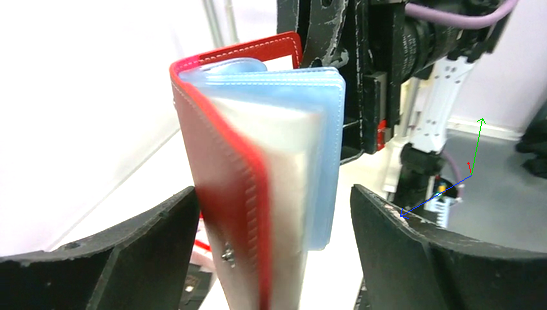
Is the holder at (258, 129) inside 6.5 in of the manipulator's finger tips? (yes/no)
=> Yes
